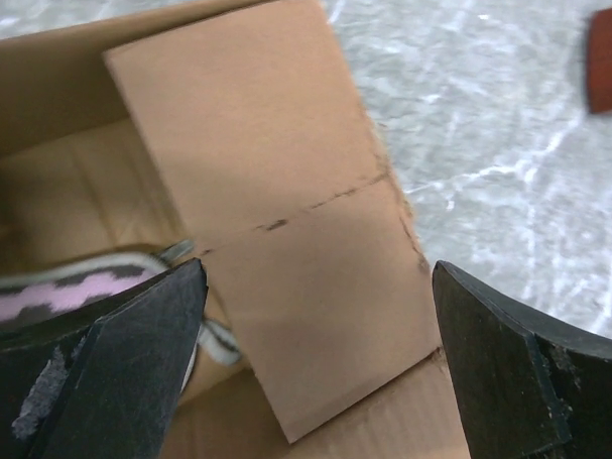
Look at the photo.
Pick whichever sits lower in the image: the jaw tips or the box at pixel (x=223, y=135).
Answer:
the jaw tips
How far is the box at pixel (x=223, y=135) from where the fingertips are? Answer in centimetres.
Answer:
about 5.8 centimetres
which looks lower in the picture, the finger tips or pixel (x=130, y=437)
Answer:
pixel (x=130, y=437)
